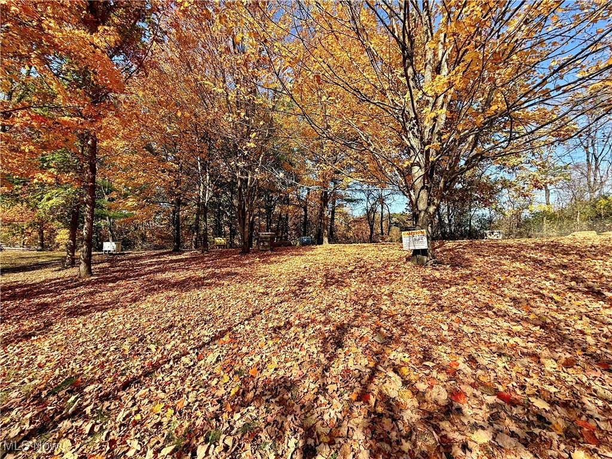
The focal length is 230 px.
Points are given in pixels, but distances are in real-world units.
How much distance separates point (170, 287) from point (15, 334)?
121 inches

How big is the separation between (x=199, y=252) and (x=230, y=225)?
9933 mm

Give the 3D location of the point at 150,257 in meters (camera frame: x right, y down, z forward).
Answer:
(-9.99, 1.78, 14.97)

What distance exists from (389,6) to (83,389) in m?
7.21

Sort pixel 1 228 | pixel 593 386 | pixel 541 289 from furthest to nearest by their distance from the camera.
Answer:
pixel 1 228
pixel 541 289
pixel 593 386

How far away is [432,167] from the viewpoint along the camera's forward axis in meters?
5.88

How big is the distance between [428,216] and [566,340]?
10.6ft

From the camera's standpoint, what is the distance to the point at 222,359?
3547 millimetres

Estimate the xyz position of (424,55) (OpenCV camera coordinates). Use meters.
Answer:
(3.00, -4.42, 5.93)

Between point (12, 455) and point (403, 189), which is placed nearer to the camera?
point (12, 455)

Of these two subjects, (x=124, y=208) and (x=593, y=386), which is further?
(x=124, y=208)

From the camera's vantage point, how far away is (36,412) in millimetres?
2824

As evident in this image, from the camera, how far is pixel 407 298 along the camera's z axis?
14.5ft

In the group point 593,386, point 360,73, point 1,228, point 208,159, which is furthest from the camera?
point 1,228

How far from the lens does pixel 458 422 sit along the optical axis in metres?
2.16

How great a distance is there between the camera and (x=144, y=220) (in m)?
20.5

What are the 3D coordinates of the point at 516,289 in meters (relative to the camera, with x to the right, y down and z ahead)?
(3.69, 1.06, 4.10)

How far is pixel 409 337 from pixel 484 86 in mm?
5531

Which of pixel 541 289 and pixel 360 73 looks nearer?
pixel 541 289

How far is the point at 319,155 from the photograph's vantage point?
6.36 meters

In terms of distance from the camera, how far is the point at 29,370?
143 inches

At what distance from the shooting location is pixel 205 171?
1387 cm

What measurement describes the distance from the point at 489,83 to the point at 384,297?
16.7ft
